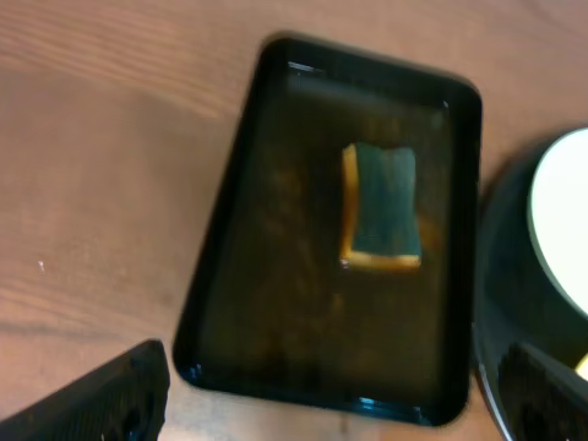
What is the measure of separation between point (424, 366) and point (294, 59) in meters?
0.264

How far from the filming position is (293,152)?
0.324 metres

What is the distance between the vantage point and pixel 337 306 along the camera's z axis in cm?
28.7

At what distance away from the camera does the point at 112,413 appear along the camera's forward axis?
0.076 metres

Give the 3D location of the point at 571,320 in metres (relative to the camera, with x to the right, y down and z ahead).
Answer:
(0.223, 0.080, 0.296)

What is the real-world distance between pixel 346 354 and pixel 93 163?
233mm

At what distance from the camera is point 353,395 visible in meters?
0.268

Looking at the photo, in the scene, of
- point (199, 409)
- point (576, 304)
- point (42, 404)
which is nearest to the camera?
point (42, 404)

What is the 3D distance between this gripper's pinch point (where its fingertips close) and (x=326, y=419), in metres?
0.199

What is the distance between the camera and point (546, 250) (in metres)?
0.301

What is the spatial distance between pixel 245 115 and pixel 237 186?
5.3cm

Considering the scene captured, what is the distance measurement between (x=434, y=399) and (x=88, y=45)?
0.387m

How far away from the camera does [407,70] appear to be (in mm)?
321

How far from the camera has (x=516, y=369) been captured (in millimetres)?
83

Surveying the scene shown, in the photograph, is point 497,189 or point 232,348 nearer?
point 232,348

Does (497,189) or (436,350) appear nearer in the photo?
(436,350)

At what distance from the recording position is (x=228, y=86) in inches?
13.52

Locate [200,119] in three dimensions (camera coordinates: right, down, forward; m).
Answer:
(-0.075, -0.082, 0.331)

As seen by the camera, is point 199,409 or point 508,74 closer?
point 199,409

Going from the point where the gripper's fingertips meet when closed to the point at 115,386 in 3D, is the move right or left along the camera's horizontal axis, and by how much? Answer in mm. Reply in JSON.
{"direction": "left", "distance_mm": 42}

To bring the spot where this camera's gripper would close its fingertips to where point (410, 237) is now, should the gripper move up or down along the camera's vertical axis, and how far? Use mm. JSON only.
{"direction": "up", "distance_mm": 22}

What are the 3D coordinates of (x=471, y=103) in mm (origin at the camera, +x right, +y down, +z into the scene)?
(146, -97, 315)

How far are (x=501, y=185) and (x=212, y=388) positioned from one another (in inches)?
10.51

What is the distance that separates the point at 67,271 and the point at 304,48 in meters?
0.240

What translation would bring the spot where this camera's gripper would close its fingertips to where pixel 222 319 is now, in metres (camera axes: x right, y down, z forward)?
(-0.057, 0.034, 0.184)

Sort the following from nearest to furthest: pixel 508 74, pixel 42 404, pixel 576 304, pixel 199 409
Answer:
pixel 42 404 < pixel 199 409 < pixel 576 304 < pixel 508 74

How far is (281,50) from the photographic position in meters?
0.325
